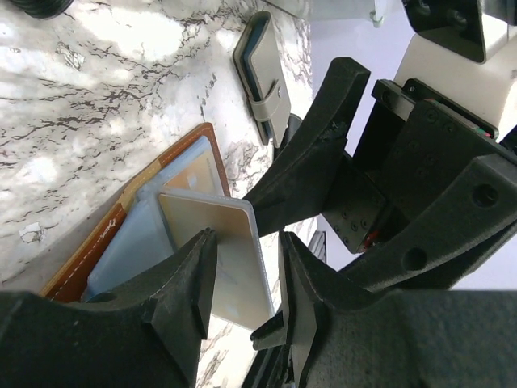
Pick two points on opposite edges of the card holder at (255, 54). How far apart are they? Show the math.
True size ≈ 11.7 cm
Opposite edges: (249, 21), (276, 147)
Apparent size = √((276 − 249)² + (147 − 21)²) = 129 px
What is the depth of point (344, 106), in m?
0.16
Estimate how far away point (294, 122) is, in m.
0.37
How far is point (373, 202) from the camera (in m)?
0.17
